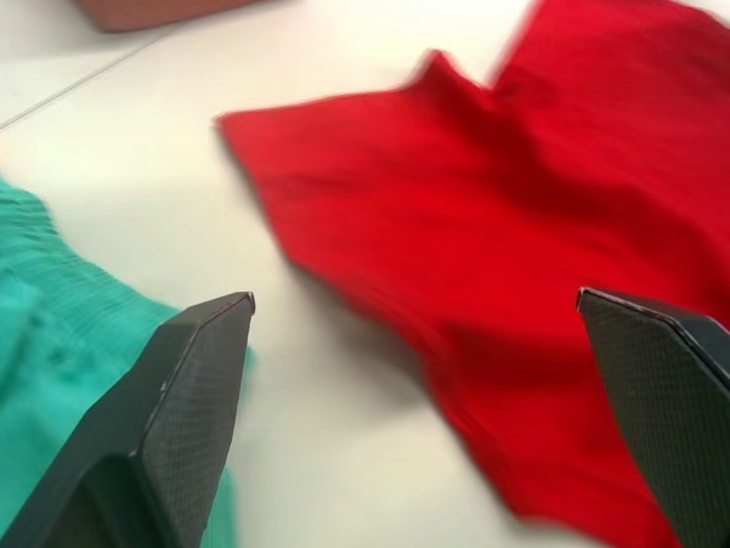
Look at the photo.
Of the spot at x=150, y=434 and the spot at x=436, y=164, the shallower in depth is the spot at x=150, y=434.
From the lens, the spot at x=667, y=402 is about 0.071 metres away.
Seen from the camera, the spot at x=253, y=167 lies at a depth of 0.191 metres.
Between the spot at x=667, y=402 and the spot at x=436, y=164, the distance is 0.158 metres.
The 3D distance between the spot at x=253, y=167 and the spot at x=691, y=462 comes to 0.169 metres.
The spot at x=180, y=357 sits 0.066 metres from the camera.
